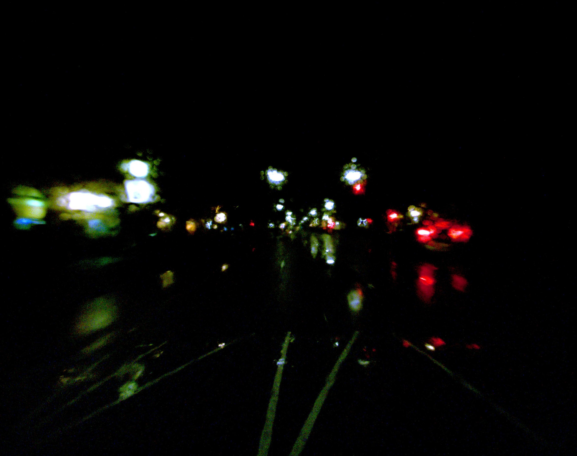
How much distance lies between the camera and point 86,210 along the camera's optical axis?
1104cm

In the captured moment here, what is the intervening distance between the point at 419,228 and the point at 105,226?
20.2 metres

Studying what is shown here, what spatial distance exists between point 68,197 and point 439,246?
62.6 ft

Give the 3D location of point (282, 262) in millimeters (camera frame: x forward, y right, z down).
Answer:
(10102, -345, 1614)

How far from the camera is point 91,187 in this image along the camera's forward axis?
38.4ft

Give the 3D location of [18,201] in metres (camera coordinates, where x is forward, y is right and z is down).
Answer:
(9.13, -12.24, -1.30)

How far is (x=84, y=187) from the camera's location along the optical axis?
11.5 meters

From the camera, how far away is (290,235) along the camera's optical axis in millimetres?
36861

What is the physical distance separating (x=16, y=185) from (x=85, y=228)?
10.9 ft

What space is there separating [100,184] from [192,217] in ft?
37.3

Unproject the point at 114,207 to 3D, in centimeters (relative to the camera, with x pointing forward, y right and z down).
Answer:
(1329, -1149, -149)

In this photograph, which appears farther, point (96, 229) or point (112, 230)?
point (96, 229)

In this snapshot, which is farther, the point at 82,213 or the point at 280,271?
the point at 82,213

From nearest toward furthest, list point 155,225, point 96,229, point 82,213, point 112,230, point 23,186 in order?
point 23,186
point 82,213
point 112,230
point 96,229
point 155,225

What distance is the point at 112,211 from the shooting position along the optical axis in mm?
13286

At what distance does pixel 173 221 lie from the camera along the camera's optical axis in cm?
2005

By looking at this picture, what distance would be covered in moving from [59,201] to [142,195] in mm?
4488

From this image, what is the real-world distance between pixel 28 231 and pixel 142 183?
5.08 meters

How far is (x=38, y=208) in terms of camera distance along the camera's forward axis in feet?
40.4

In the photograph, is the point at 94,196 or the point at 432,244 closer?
the point at 432,244

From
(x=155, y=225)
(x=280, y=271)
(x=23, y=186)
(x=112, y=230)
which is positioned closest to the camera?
(x=280, y=271)

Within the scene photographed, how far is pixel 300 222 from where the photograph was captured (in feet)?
121

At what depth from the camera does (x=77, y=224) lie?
11.2 meters
